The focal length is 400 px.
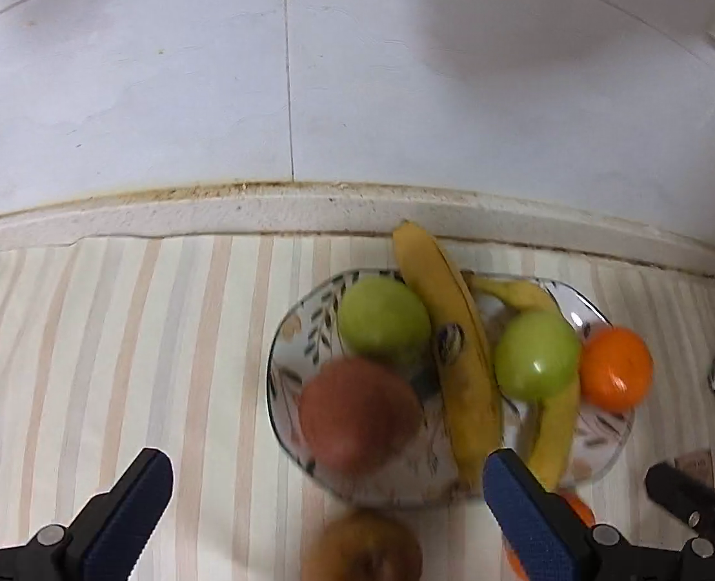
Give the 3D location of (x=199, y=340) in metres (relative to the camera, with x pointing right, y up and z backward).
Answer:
(-0.114, -0.035, -0.268)

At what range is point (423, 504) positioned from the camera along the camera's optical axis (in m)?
0.204

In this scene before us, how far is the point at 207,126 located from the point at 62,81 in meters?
0.110

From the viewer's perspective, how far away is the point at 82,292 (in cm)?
27.6

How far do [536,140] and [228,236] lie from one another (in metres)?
0.253

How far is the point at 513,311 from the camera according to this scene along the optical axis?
0.291 meters

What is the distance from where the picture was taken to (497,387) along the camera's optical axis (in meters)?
0.229

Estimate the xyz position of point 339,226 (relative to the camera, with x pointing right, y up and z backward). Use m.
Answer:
(-0.014, 0.052, -0.320)

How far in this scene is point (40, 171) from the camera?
0.774 ft

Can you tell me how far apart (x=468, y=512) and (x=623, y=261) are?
1.009 feet

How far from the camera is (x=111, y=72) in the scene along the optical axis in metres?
0.183

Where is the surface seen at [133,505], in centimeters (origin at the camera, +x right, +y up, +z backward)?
(-5.3, -5.0, -7.2)

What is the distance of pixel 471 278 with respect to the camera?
0.893 ft

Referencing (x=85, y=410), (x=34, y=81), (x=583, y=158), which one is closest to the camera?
(x=34, y=81)

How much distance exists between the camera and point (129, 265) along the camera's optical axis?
29.4 centimetres

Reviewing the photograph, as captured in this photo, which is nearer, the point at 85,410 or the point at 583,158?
the point at 85,410

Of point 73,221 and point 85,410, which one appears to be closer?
point 85,410

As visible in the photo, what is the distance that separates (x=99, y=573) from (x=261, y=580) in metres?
0.185

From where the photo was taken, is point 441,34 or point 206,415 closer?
point 441,34

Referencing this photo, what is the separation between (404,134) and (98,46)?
207mm

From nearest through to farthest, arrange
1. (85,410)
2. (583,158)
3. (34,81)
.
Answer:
(34,81)
(85,410)
(583,158)

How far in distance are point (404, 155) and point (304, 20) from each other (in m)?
0.124

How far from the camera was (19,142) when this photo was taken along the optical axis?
20.5cm
